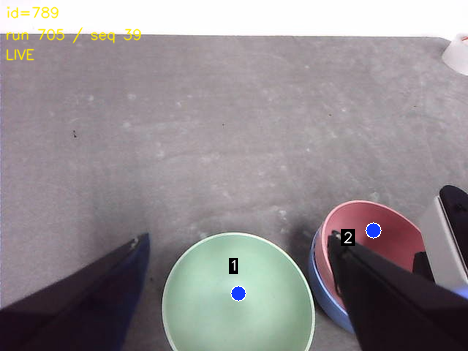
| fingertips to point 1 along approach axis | 8.0 inches |
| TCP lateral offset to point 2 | 6.6 inches right |
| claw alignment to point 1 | 0.1 inches left, 7.7 inches down |
